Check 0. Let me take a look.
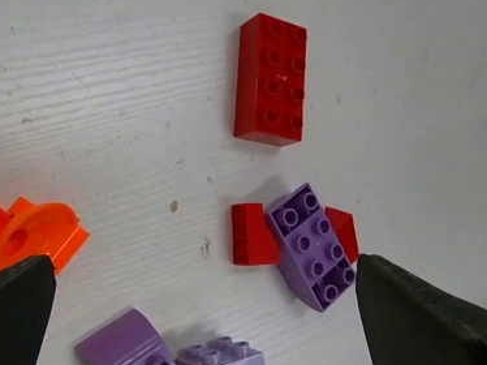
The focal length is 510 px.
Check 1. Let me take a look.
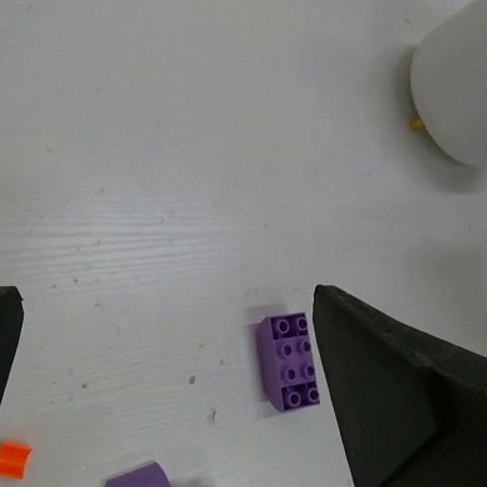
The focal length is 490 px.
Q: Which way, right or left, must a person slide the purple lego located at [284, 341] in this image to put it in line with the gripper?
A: left
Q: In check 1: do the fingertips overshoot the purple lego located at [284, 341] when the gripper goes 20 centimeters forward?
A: Yes
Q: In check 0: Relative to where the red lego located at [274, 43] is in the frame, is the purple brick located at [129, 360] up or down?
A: down
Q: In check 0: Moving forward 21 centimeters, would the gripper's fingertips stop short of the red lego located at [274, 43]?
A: No
